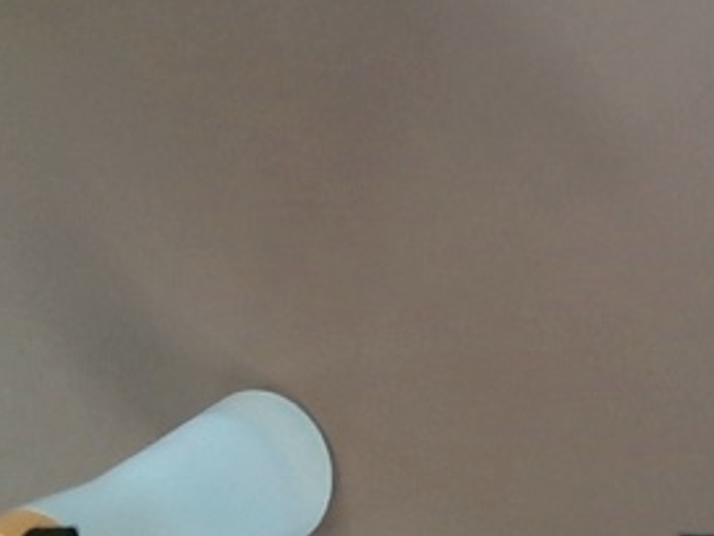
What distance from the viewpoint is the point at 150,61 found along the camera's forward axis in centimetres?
48.1

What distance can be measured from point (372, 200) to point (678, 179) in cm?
12.9

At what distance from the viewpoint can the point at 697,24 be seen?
13.96 inches

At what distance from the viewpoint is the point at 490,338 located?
16.02 inches

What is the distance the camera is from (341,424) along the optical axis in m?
0.445

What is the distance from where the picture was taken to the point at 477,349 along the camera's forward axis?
41.0 cm

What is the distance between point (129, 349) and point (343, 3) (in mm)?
197

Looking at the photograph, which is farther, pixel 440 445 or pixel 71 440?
pixel 71 440

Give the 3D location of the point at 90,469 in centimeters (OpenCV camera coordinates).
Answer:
(-12.9, 9.8, 52.0)

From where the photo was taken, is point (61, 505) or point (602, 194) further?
point (602, 194)

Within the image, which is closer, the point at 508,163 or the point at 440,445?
the point at 508,163

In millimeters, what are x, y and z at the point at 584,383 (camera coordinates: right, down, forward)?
(88, 44, 389)

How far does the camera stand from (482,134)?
15.76 inches

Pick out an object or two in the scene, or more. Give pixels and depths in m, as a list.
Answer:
- sauce bottle (147, 526): 0.356 m

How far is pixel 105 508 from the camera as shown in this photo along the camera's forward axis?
353 mm

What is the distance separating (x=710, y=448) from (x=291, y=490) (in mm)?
166

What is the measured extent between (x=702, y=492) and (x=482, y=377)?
0.095m

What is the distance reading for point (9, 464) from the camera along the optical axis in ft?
1.798
